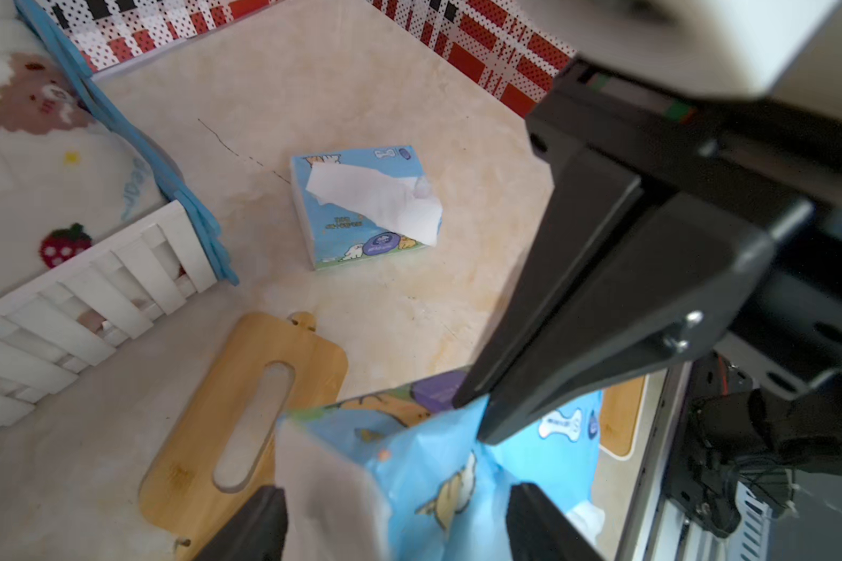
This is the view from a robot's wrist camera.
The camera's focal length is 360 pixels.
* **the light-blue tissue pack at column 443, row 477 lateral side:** right
